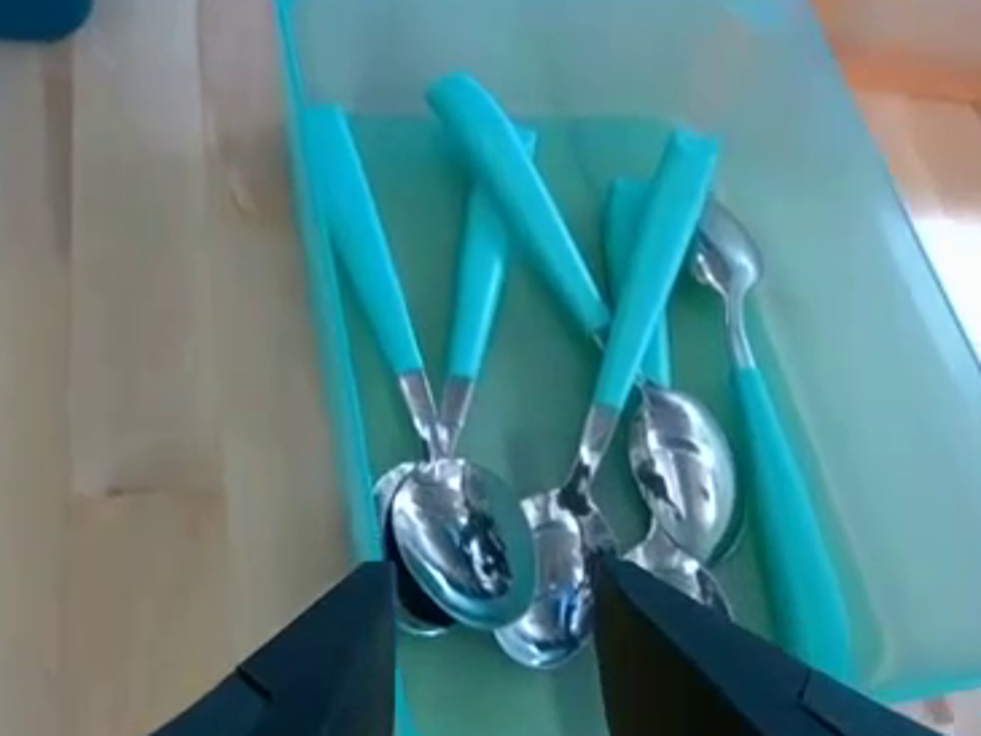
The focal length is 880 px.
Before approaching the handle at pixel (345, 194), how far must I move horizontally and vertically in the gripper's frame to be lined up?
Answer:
The alignment correction needed for the handle at pixel (345, 194) in the gripper's frame is 0.041 m left and 0.038 m up.
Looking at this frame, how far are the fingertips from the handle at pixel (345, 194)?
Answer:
Something like 0.216 m.
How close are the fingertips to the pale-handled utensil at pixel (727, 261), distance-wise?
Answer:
Around 0.243 m to the pale-handled utensil at pixel (727, 261).
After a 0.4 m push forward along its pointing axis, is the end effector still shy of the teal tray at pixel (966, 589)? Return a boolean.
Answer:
false
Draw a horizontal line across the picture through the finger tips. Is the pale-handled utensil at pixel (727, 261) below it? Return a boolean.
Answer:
False.
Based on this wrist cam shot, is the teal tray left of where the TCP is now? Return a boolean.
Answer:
false
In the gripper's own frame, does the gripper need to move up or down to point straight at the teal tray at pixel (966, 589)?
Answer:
In the gripper's frame, pointing straight at the teal tray at pixel (966, 589) requires the gripper to move down.
